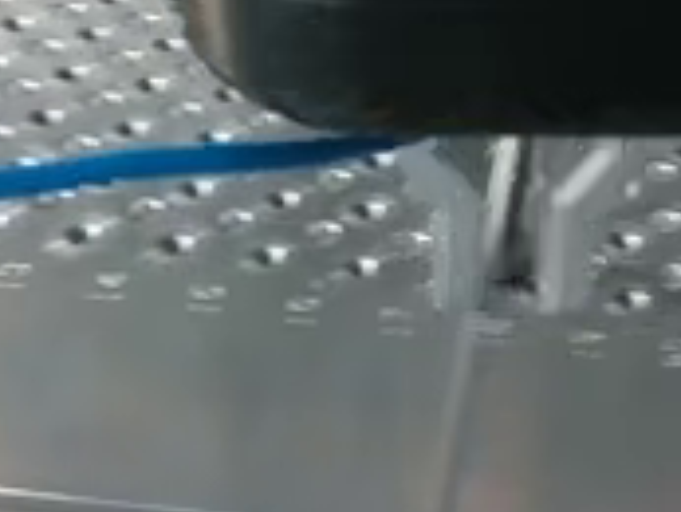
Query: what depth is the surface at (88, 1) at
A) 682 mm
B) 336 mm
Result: B
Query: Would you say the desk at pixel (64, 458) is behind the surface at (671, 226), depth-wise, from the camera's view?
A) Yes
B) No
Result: B
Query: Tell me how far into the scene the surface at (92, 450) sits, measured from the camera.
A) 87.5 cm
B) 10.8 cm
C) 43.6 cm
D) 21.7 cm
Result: D
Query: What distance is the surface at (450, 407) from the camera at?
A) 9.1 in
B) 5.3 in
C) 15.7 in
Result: A
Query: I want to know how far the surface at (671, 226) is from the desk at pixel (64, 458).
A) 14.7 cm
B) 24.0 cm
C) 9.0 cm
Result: A
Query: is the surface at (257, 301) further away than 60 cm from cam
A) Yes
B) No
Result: B
